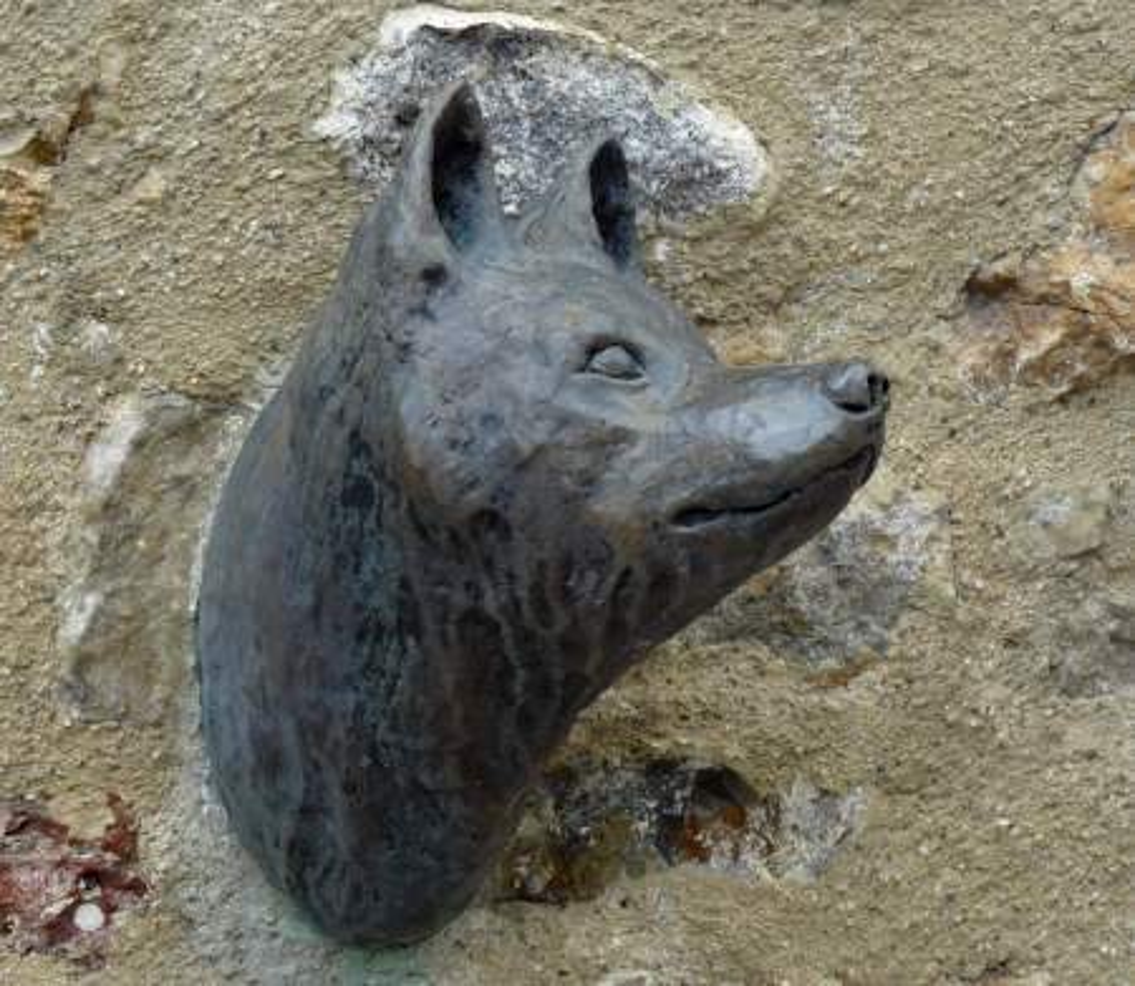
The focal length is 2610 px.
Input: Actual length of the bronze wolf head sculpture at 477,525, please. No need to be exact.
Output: Approximately 27 centimetres.
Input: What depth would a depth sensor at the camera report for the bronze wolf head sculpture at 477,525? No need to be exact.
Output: Approximately 85 centimetres.
